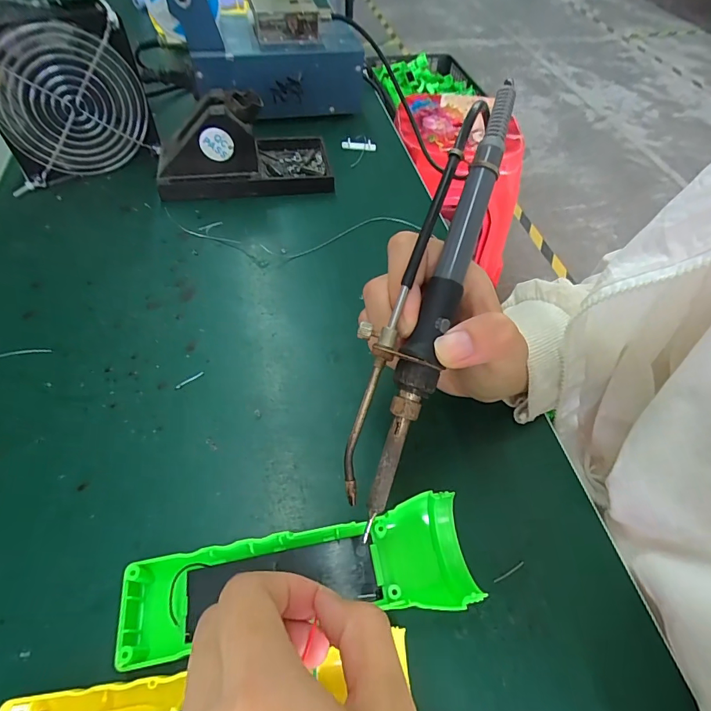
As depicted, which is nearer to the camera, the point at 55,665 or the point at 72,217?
the point at 55,665

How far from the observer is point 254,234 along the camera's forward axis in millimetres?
361

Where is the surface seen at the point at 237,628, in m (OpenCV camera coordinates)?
(-0.036, 0.083, 0.127)

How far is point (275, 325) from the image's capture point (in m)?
0.308

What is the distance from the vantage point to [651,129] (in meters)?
2.100

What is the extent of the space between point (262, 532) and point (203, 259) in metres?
0.224

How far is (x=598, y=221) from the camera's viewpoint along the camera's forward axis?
1610mm

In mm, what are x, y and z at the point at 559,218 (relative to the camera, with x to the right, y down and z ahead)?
(775, -523, 1597)

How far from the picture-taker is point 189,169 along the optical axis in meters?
0.373

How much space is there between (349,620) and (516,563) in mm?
118

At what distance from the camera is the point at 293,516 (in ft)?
0.757

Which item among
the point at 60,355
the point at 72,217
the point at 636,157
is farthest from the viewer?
the point at 636,157

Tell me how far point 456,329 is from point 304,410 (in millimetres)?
127

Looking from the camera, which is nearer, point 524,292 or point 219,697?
point 219,697

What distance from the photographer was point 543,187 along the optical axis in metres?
1.714

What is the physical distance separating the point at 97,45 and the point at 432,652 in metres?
0.474

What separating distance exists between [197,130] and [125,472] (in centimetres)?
27.5

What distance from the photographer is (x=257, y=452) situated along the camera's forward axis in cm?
25.2

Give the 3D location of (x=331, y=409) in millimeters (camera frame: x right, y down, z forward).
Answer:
(-16, 35, 271)

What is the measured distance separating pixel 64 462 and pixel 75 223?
0.220 metres

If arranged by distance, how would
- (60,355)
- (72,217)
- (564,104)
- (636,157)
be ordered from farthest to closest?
(564,104), (636,157), (72,217), (60,355)

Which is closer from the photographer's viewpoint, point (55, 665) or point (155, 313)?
point (55, 665)

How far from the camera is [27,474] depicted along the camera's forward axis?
23.4cm
